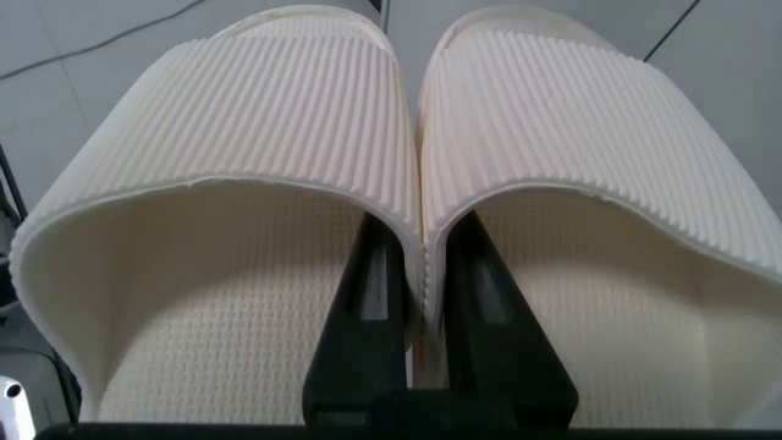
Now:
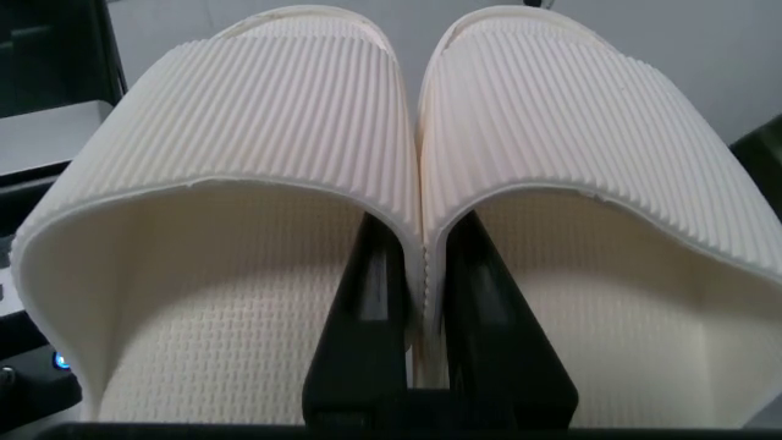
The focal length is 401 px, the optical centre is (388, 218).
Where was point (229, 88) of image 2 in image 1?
moved
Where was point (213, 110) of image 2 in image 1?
moved
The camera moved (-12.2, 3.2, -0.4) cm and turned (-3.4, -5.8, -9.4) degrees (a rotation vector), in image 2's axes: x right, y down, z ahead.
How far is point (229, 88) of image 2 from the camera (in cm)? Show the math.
Same point in image 1: it moved, so can't triangulate
Depth by eye ≈ 11.2 cm
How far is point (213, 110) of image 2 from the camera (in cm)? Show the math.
Same point in image 1: it moved, so can't triangulate
Depth by eye ≈ 10.3 cm
